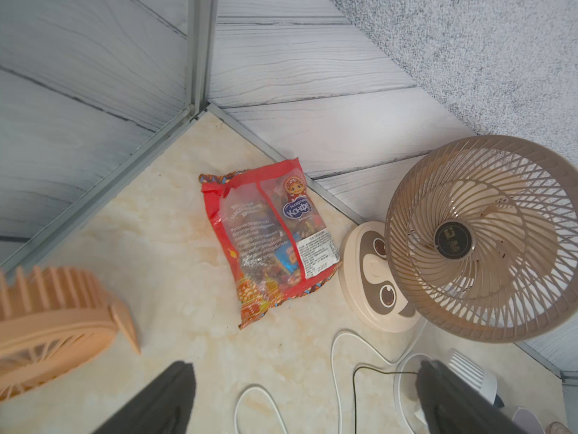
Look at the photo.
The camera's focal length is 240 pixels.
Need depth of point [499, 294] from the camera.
Roughly 276 millimeters.
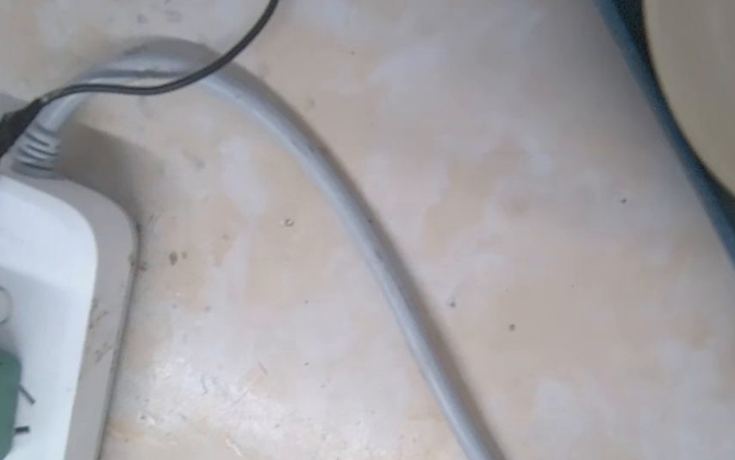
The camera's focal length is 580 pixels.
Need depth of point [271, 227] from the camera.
Roughly 197 millimeters.
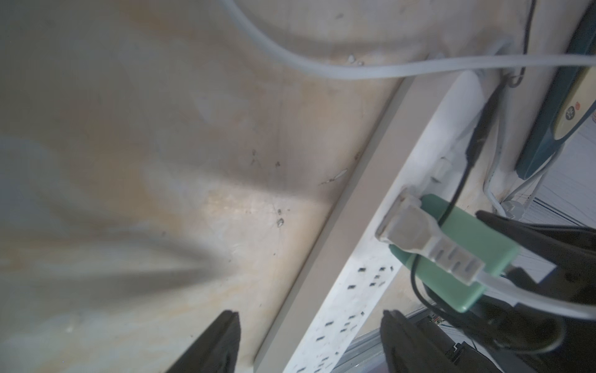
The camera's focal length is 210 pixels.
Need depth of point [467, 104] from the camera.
Roughly 102 millimeters.
